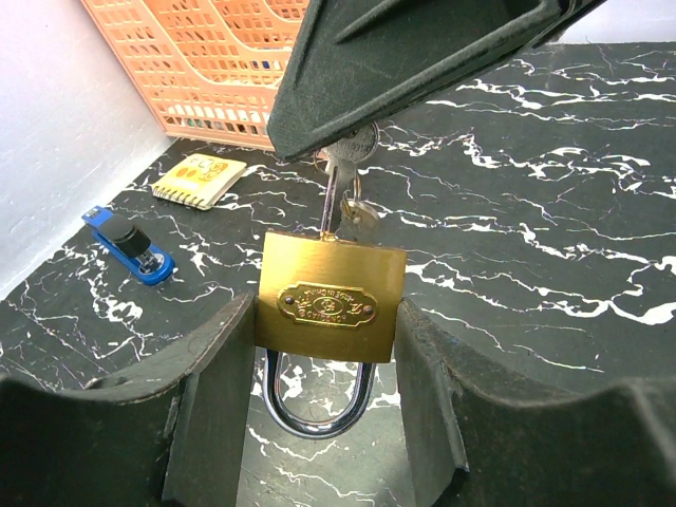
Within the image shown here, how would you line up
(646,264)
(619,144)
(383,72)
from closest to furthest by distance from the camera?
(383,72) < (646,264) < (619,144)

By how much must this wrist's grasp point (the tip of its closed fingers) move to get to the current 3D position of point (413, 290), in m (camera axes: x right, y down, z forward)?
(0.069, 0.009, 0.186)

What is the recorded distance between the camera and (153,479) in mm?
66

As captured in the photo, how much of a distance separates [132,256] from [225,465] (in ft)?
1.110

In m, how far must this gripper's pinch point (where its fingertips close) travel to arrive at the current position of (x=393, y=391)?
0.162

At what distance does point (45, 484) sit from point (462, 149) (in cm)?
44.7

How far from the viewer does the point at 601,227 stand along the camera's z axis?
0.329 meters

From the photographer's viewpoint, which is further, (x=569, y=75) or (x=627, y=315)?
(x=569, y=75)

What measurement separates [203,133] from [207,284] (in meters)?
0.278

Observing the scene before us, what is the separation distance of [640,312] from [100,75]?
0.635m

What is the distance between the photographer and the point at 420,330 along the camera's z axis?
4.36 inches

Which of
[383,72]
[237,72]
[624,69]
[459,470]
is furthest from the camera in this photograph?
[237,72]

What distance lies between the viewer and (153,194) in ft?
1.716

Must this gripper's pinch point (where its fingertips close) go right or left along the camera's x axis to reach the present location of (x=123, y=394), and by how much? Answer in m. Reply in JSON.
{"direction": "left", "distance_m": 0.030}

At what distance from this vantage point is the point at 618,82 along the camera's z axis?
44.2cm

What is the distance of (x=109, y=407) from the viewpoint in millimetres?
51

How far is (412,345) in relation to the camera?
114mm

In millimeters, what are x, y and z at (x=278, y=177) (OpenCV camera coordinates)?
(-61, -92, 485)

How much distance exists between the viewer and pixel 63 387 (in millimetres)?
363

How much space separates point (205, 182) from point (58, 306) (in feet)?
0.684

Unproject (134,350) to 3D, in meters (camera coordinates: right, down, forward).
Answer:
(-0.175, 0.084, 0.370)

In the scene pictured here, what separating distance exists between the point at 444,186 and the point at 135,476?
1.261 feet

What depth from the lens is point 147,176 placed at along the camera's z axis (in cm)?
56.7

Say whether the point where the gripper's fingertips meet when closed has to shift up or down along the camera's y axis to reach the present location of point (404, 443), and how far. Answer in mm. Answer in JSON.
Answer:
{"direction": "down", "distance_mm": 100}

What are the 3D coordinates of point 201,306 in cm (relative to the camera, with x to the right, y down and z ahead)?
(-11.9, 4.7, 38.3)

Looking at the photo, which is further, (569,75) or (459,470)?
(569,75)

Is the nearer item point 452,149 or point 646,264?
point 646,264
